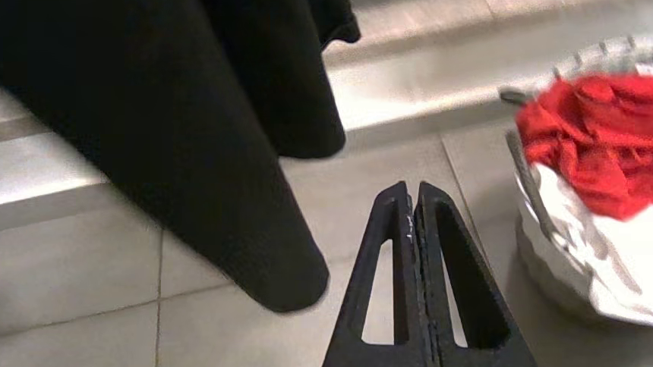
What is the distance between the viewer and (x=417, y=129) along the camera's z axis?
1.015m

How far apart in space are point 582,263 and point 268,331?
52.2cm

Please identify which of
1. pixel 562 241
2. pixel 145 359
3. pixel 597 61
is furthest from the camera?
pixel 145 359

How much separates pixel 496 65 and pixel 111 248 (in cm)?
80.7

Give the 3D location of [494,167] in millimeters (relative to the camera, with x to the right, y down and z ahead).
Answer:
(330, -33, 964)

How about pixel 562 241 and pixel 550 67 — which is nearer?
pixel 562 241

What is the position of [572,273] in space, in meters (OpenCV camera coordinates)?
(0.275, 0.099, 0.533)

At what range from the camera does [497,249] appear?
0.860 m

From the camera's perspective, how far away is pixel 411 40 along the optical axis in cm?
84.4

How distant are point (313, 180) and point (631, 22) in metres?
0.658

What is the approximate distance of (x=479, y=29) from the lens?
2.769 ft

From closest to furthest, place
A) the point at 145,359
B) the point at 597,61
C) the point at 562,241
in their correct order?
1. the point at 562,241
2. the point at 597,61
3. the point at 145,359

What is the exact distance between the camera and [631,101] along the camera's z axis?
0.565 m

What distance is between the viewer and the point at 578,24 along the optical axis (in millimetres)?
869

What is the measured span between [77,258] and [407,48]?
2.376ft

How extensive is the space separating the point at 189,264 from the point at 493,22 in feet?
2.240

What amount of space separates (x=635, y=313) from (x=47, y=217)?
1.045 m

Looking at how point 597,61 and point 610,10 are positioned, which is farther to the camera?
point 610,10

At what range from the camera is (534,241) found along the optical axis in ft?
2.009

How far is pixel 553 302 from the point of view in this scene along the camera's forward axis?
0.776 metres

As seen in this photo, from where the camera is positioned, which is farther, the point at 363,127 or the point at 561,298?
the point at 363,127

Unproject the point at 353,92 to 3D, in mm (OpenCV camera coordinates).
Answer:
(51, -169, 933)

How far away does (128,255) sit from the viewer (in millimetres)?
969
